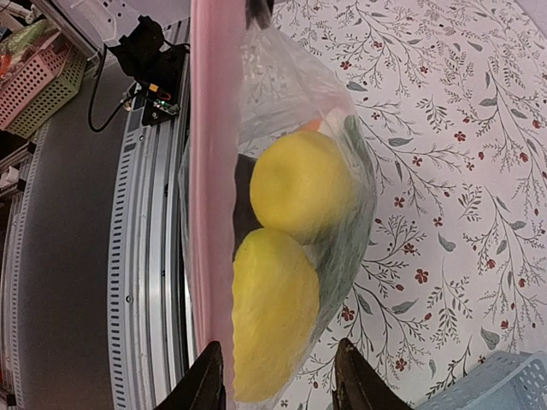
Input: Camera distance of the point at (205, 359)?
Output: Roughly 79 mm.
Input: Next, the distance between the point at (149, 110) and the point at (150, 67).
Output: I'd say 81 mm.
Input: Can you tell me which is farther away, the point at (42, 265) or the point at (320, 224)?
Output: The point at (42, 265) is the more distant one.
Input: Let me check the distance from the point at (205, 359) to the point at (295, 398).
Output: Looks like 281 mm.
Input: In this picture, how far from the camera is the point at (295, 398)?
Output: 288 mm from the camera.
